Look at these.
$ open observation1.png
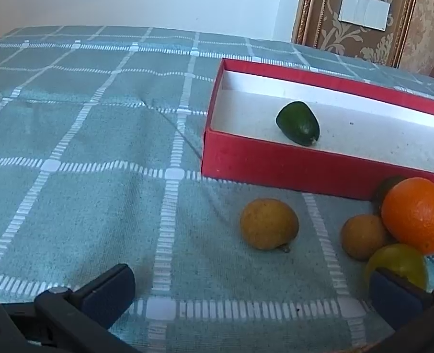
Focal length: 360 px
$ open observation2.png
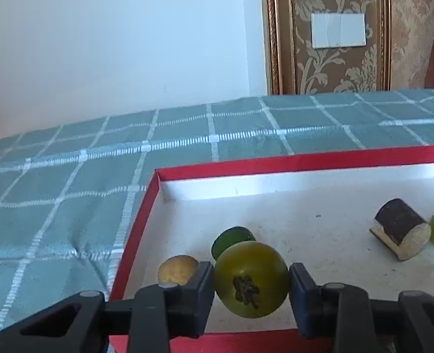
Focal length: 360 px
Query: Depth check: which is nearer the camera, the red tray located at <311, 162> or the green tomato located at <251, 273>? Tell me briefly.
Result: The green tomato, I think.
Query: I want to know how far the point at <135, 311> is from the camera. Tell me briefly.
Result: Approximately 8.7 centimeters.
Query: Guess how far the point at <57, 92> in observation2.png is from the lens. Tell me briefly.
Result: That's 75.7 centimeters.
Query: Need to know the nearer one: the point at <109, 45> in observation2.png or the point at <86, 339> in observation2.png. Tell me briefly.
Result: The point at <86, 339> in observation2.png is closer to the camera.
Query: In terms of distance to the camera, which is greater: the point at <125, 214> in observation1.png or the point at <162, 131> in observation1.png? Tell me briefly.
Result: The farther one is the point at <162, 131> in observation1.png.
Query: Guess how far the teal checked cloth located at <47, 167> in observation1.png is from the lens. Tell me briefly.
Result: It's about 22.5 centimeters away.
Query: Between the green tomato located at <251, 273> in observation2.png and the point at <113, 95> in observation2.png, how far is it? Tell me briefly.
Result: approx 75.5 centimeters
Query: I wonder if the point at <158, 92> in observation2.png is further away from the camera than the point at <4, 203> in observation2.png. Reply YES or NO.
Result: YES
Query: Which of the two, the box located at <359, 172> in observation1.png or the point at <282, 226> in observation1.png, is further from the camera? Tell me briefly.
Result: the box located at <359, 172> in observation1.png
